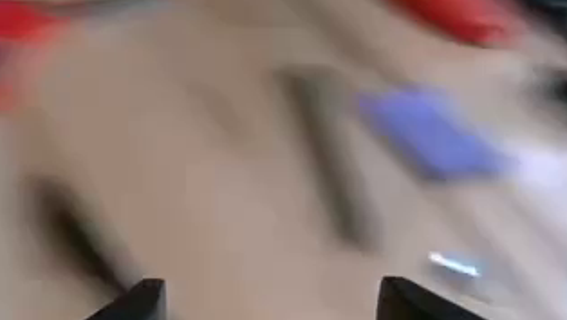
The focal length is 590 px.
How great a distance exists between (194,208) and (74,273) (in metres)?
0.061

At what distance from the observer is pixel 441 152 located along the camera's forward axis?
1.166 ft

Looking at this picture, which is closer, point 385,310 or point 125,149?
point 385,310

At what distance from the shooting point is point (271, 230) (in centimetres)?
24.7

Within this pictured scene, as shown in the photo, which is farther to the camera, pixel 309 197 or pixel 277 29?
pixel 277 29

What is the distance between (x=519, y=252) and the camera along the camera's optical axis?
31.4 cm

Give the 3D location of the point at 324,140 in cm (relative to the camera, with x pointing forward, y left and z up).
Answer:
(32.0, -2.1, 1.0)

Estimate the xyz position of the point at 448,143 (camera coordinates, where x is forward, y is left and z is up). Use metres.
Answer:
(0.367, -0.099, 0.009)

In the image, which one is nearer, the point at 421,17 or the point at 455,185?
the point at 455,185

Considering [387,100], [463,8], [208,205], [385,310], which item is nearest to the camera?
[385,310]

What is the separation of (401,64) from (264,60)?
4.97 inches

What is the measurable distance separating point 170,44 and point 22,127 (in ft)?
0.392

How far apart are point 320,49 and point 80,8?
0.161 m

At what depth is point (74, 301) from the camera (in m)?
0.182

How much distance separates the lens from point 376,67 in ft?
1.372

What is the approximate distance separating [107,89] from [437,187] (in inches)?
7.19

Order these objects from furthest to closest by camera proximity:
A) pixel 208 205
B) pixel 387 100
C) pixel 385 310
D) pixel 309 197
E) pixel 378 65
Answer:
pixel 378 65
pixel 387 100
pixel 309 197
pixel 208 205
pixel 385 310

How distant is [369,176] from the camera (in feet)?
1.017

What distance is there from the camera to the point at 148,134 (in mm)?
261

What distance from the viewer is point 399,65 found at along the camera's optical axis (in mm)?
438

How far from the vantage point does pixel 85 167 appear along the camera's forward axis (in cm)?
23.0

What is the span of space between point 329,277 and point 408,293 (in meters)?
0.145

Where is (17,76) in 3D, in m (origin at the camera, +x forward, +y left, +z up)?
(0.254, 0.119, 0.037)
